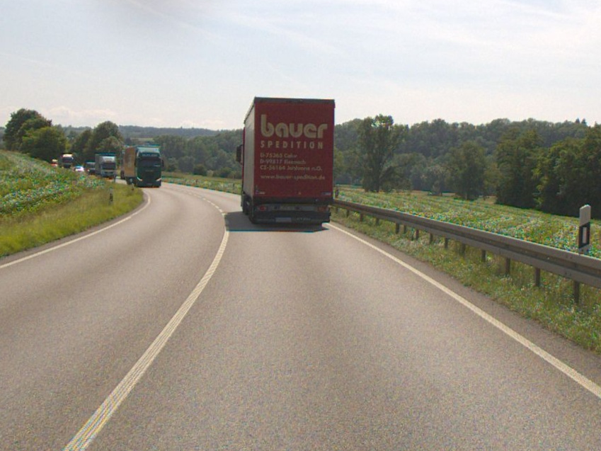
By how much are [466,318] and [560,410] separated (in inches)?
204

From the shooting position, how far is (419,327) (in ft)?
39.6

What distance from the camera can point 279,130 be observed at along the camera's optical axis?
35263mm

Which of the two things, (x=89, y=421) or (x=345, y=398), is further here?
(x=345, y=398)

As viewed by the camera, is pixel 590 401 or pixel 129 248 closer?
pixel 590 401

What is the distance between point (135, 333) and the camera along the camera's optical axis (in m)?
11.4

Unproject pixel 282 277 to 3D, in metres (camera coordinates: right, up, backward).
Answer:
(-0.28, -0.77, -17.77)

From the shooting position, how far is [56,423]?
7284 mm

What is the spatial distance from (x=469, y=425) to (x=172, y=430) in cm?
186

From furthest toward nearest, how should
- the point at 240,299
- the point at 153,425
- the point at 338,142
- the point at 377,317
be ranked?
1. the point at 338,142
2. the point at 240,299
3. the point at 377,317
4. the point at 153,425

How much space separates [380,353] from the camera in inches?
404

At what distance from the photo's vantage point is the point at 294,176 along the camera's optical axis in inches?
1392

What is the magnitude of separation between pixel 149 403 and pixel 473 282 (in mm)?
9882

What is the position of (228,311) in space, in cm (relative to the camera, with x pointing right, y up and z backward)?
(-83, -94, -1324)

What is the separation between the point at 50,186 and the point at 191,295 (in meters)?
54.2

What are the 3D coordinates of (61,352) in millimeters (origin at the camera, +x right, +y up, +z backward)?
(-2109, -1070, -10286)

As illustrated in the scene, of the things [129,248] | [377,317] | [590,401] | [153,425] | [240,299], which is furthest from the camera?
[129,248]

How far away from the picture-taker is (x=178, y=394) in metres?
8.29

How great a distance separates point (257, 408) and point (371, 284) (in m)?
9.34

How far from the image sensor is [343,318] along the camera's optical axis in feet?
41.8

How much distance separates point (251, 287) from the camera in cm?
1628

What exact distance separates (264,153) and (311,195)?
191 cm

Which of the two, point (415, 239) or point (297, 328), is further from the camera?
point (415, 239)
